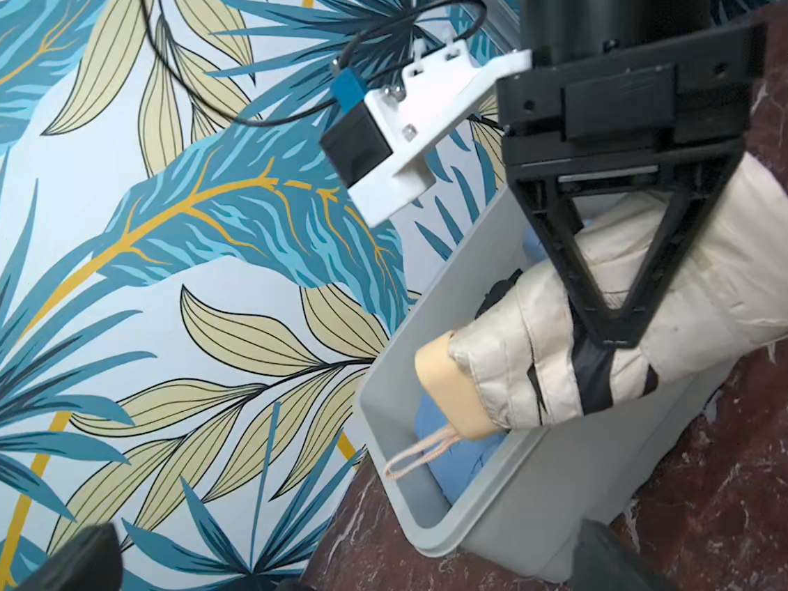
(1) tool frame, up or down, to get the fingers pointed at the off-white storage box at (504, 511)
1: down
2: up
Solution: 1
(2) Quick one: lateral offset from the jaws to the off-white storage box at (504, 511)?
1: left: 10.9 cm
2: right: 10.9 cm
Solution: 2
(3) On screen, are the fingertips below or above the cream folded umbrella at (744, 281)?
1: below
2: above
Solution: 1
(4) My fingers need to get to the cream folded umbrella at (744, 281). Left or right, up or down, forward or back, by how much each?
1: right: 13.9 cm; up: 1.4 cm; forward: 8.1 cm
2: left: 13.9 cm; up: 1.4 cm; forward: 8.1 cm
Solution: 1
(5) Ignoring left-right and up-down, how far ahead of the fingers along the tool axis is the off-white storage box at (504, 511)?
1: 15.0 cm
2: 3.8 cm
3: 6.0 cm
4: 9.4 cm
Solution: 1
